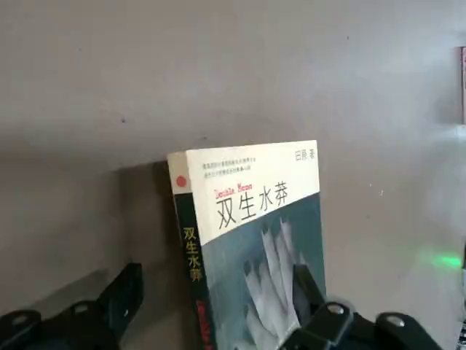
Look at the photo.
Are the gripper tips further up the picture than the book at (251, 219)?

No.

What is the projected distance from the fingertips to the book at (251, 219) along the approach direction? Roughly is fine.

3 centimetres.

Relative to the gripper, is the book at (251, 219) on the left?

No.

